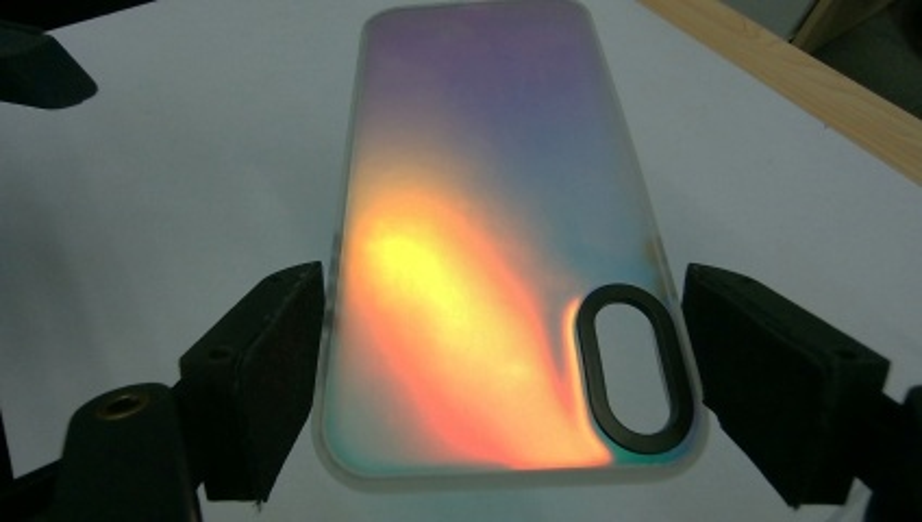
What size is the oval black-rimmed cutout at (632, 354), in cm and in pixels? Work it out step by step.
Physical size ≈ 2.8 cm
Endpoints: (620, 285), (650, 452)
Size in pixels = √((650 − 620)² + (452 − 285)²) = 170 px
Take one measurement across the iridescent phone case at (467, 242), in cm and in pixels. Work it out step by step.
Physical size ≈ 6.1 cm
Endpoints: (338, 247), (657, 236)
Size in pixels = √((657 − 338)² + (247 − 236)²) = 319 px
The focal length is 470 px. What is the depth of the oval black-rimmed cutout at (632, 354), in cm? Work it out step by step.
Depth = focal length × physical size ÷ size in pixels = 470 × 2.8 ÷ 170 = 7.7 cm
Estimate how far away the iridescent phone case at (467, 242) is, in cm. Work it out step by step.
Depth = focal length × physical size ÷ size in pixels = 470 × 6.1 ÷ 319 = 9.0 cm
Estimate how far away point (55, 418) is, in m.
0.22
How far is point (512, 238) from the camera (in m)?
0.09
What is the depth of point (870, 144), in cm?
34.8
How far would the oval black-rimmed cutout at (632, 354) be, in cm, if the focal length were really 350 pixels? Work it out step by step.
Depth = focal length × physical size ÷ size in pixels = 350 × 2.8 ÷ 170 = 5.8 cm
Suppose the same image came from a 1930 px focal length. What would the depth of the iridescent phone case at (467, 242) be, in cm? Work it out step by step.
Depth = focal length × physical size ÷ size in pixels = 1930 × 6.1 ÷ 319 = 36.9 cm
